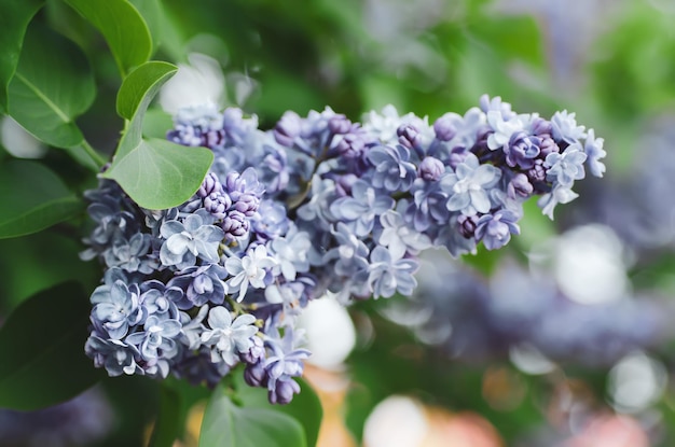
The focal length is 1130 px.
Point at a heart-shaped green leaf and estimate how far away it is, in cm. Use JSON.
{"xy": [153, 156], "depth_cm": 35.3}
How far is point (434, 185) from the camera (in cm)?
37.2
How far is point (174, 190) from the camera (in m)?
0.341
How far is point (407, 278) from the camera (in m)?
0.383
